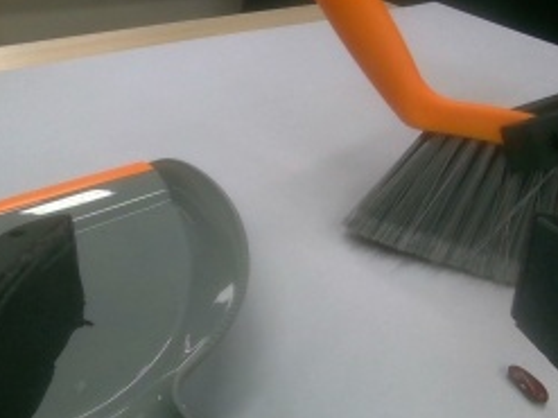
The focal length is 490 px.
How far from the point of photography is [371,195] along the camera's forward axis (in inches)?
10.18

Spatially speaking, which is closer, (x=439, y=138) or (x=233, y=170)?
(x=439, y=138)

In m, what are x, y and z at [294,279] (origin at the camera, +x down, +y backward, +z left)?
(0.032, -0.226, -0.007)

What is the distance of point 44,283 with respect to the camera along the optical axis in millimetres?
78

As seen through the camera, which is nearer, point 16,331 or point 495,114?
point 16,331

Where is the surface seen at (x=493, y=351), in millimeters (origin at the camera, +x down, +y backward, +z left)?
(59, -210, -89)

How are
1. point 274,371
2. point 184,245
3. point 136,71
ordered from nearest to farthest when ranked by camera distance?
point 274,371
point 184,245
point 136,71

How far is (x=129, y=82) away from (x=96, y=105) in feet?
0.140

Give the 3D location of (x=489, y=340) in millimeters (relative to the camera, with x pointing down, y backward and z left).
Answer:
(56, -215, -89)

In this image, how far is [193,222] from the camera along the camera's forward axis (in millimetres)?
244

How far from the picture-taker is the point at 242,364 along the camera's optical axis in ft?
0.610

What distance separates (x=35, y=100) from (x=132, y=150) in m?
0.090

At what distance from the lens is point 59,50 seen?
1.409 ft

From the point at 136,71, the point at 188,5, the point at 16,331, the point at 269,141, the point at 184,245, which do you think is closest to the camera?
the point at 16,331

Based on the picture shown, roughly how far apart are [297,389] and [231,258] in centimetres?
7.0

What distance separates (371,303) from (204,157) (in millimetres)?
135

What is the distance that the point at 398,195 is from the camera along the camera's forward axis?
0.823 ft

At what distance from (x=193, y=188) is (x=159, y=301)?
0.215 ft

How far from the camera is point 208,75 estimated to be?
0.386 metres

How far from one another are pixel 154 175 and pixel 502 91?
0.335 metres

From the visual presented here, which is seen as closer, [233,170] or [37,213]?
[37,213]

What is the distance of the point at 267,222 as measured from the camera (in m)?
0.255

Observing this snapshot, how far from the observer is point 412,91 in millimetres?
228
